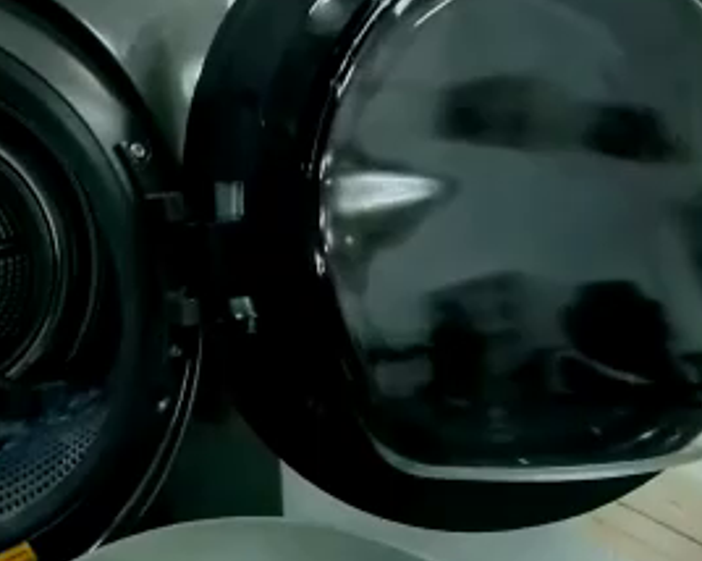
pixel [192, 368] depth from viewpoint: 0.27 m.
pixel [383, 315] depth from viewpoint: 0.21 m.
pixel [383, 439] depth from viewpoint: 0.21 m.
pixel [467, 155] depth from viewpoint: 0.21 m.
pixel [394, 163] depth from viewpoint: 0.20 m.
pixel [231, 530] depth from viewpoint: 0.22 m.
